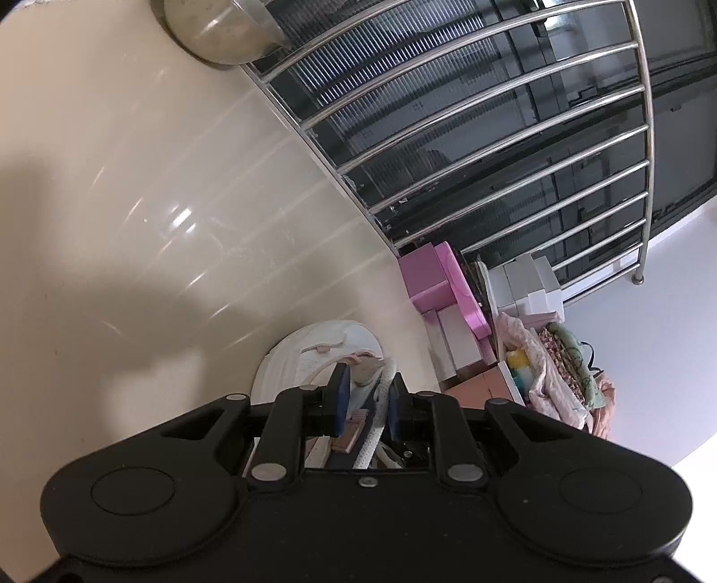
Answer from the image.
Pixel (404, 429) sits 87 millimetres from the camera.
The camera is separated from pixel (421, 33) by 466 millimetres.
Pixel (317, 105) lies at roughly 542 millimetres from the camera.
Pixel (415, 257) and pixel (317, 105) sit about 412 millimetres from each other.
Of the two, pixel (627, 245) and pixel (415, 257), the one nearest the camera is pixel (415, 257).
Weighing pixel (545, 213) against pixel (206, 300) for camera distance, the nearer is pixel (206, 300).
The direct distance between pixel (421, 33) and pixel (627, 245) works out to 1013 millimetres.
